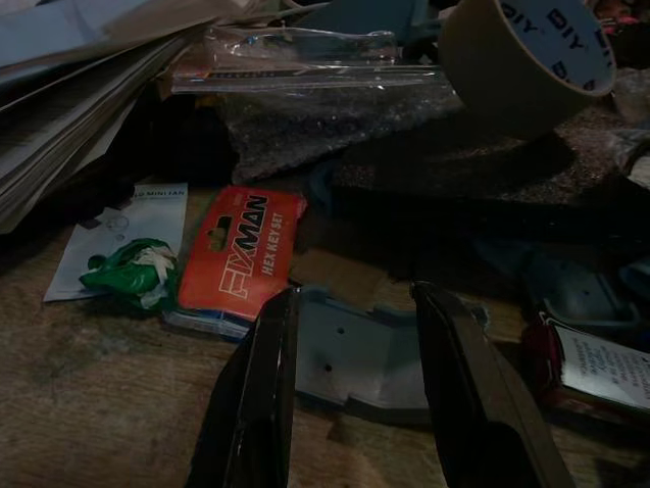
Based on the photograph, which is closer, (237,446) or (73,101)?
(237,446)

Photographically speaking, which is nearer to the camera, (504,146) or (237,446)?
(237,446)

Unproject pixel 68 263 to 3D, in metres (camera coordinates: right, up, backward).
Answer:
(-0.109, -0.008, -0.178)

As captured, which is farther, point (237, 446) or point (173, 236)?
point (173, 236)

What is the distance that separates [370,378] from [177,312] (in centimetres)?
7.3

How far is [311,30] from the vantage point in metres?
0.24

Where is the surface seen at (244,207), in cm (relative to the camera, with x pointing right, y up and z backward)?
(-3.9, 1.7, -20.0)

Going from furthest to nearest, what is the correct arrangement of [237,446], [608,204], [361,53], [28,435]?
[361,53] > [608,204] > [28,435] > [237,446]

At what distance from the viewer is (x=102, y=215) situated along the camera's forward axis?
202mm

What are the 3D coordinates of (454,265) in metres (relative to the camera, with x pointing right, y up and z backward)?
(0.059, -0.010, -0.192)

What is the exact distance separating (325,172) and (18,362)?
0.15 meters

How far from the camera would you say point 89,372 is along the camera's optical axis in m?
0.14

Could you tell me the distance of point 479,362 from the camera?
0.243 ft

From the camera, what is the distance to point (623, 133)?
19.5 cm

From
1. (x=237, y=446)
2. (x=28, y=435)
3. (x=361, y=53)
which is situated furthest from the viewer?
(x=361, y=53)

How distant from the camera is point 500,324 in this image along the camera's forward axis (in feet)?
0.55

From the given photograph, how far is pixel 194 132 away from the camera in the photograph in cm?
21.9

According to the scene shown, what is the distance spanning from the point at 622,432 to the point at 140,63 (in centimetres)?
23.6

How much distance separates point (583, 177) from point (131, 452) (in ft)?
0.65

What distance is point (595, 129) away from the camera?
0.20 m

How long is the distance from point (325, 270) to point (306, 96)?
0.09m

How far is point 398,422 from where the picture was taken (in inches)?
5.23

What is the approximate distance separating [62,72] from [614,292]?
0.25 meters
